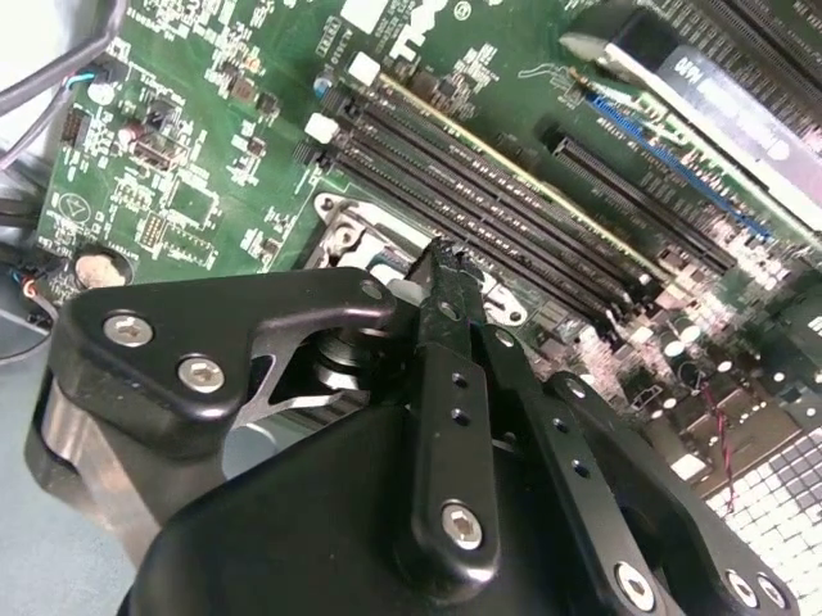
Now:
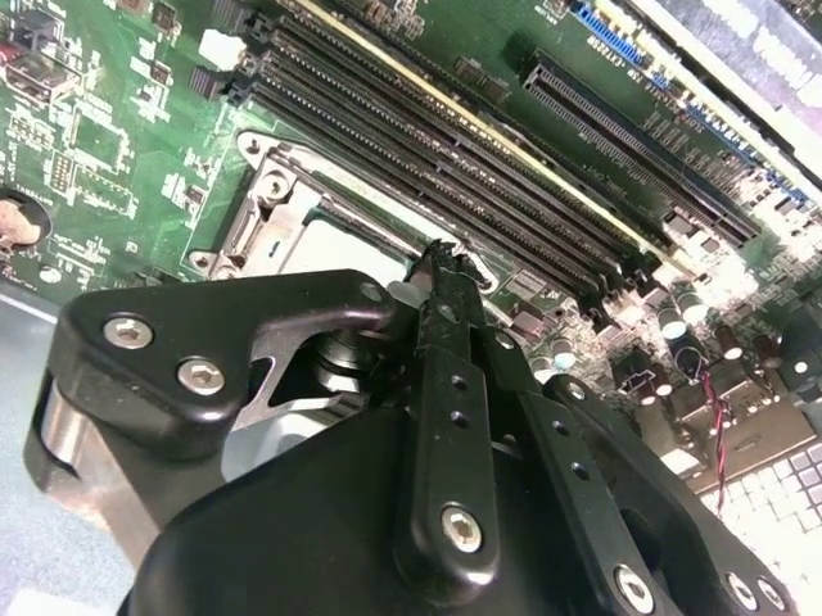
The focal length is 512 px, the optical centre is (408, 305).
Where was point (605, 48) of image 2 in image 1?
[611, 125]
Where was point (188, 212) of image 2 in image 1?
[261, 261]
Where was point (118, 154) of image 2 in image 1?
[207, 213]
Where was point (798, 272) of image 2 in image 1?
[767, 296]
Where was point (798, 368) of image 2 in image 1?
[776, 378]
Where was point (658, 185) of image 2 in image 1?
[655, 227]
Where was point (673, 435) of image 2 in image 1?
[680, 445]
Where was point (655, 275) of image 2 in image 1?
[658, 300]
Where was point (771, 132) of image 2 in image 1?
[752, 177]
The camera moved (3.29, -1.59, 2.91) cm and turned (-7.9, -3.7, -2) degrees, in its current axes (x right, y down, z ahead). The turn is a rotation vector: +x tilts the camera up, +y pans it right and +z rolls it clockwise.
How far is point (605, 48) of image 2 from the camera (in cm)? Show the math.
Match in image 1: (611, 125)
Lens distortion: small
With the camera's turn undone = (611, 125) rotated by (7.9, 3.7, 2) degrees = (672, 43)
Disparity in x = 672 - 605 = 67 px
Pixels from centre = 672 - 408 = 264 px
Depth = (focal length · move right - pixels from centre · move ahead) / disparity = (512 · 3.29 - 264 · 2.91) / 67 = (1684.48 - 768.24) / 67 = 916.24 / 67 = 13.7 cm
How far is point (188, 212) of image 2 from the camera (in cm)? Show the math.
Match in image 1: (261, 261)
Lens distortion: small
With the camera's turn undone = (261, 261) rotated by (7.9, 3.7, 2) degrees = (296, 185)
Disparity in x = 296 - 188 = 108 px
Pixels from centre = 296 - 408 = -112 px
Depth = (focal length · move right - pixels from centre · move ahead) / disparity = (512 · 3.29 - (-112) · 2.91) / 108 = (1684.48 - (-325.92)) / 108 = 2010.4 / 108 = 18.6 cm
